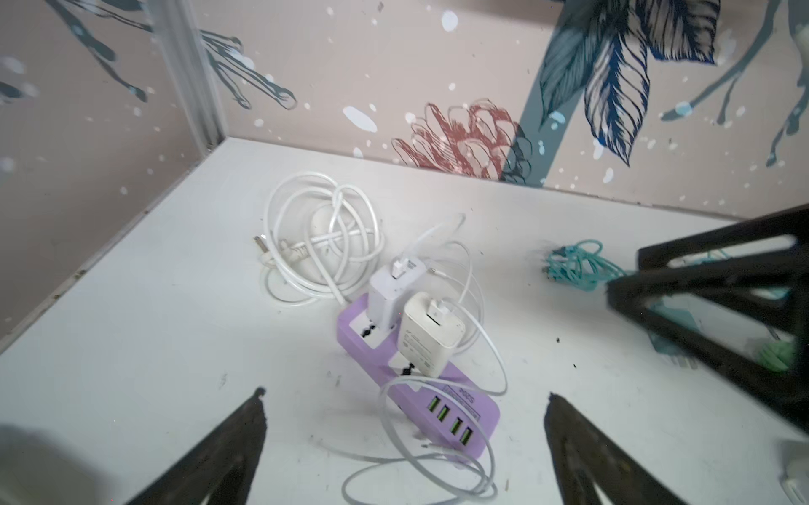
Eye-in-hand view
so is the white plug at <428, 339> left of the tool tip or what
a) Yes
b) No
b
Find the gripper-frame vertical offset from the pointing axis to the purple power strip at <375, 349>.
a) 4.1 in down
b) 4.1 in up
a
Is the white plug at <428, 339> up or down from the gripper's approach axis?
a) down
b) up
a
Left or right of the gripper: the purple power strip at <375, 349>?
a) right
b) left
b
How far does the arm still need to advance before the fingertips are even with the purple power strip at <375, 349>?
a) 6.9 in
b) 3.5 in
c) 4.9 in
c
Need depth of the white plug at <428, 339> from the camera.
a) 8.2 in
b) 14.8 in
a
